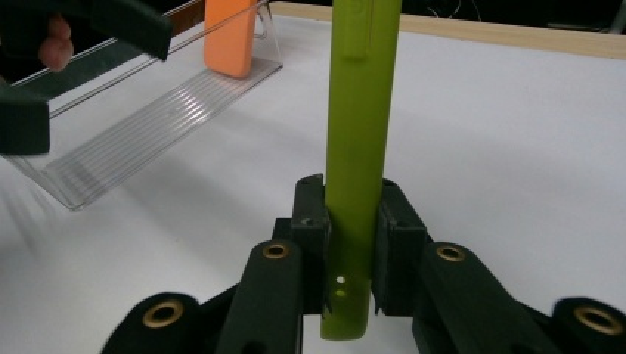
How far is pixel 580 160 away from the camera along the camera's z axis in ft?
0.66

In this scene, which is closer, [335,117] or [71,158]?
[335,117]

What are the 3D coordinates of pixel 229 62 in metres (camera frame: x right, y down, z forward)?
(-0.092, -0.127, 0.354)

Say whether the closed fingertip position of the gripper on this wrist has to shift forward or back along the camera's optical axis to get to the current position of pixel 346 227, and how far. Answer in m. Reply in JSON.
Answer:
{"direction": "back", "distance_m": 0.027}

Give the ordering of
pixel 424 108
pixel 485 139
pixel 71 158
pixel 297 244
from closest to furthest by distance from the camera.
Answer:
pixel 297 244 → pixel 485 139 → pixel 424 108 → pixel 71 158

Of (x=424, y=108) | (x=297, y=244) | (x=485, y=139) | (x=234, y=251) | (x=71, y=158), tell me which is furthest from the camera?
(x=71, y=158)

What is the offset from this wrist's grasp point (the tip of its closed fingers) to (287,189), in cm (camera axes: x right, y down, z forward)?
(-2.7, 0.3, 11.9)

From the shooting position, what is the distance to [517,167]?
0.676ft

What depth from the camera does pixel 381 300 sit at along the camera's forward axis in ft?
0.27

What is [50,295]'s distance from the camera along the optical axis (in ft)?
0.68

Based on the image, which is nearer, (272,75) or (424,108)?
(424,108)

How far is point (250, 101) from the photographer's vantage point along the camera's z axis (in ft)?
1.07

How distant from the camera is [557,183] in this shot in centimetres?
19.2

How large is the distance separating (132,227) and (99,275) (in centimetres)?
3.7

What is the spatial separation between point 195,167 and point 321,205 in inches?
8.27

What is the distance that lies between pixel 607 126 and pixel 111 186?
378 mm

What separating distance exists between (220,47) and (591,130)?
1.111 ft

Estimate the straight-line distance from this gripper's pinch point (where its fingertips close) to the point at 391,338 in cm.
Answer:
8.6

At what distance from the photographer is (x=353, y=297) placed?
0.299 ft

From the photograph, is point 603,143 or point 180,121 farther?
point 180,121

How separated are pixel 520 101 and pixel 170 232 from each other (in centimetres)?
28.2

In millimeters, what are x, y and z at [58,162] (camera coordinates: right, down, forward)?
(-249, -14, 311)

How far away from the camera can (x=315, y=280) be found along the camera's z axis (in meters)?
0.08

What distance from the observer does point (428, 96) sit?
27.6cm

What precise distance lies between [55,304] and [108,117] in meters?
0.23

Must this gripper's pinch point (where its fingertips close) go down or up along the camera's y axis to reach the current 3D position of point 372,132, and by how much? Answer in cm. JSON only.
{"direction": "up", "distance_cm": 1.7}

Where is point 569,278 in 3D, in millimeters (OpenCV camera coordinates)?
(125, 49, 155)
